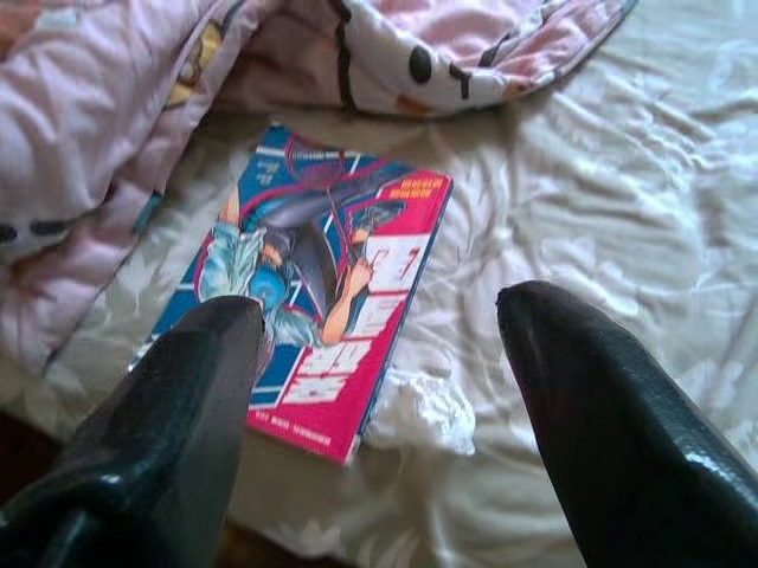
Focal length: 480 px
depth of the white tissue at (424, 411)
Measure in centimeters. 29.0
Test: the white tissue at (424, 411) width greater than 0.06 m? No.
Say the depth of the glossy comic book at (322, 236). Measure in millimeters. 339
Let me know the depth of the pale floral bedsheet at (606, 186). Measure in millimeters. 363
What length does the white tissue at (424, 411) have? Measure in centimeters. 6.1
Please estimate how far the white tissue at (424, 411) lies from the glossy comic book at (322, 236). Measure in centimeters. 13.9
